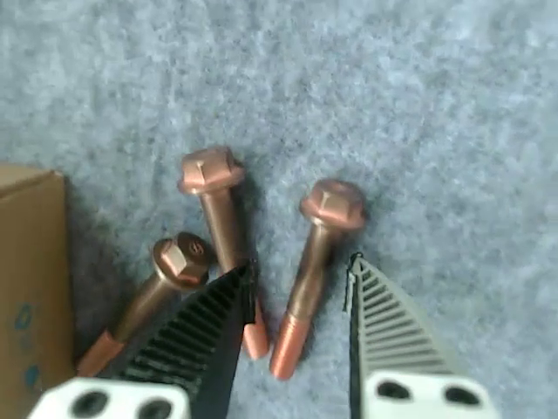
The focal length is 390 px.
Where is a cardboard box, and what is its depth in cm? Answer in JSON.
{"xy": [30, 278], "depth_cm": 12.0}
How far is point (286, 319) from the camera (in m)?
0.13
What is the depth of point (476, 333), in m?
0.13
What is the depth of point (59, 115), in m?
0.12
